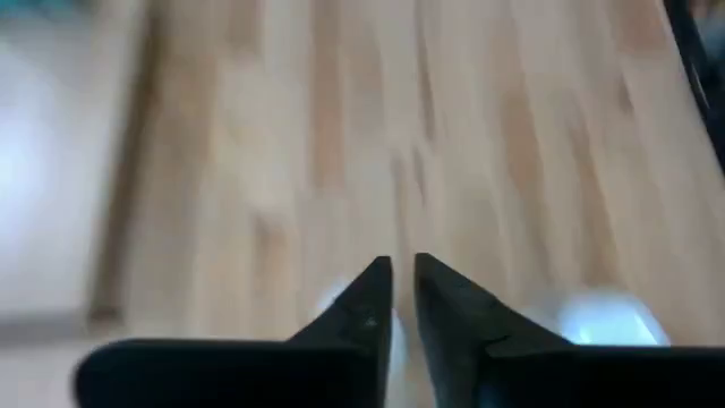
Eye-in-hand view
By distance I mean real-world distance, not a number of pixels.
line length the point at (x=198, y=307) to the point at (x=315, y=249) - 5 inches.
the point at (x=420, y=44) range from camera - 14 inches.
the point at (x=213, y=26) camera depth - 16 inches.
depth of the point at (x=232, y=155) - 14 inches.
the point at (x=37, y=155) / the point at (x=232, y=155) distance - 7 inches.
dist the point at (x=326, y=275) to the point at (x=420, y=44) - 10 inches.
the point at (x=37, y=155) camera distance - 13 inches.
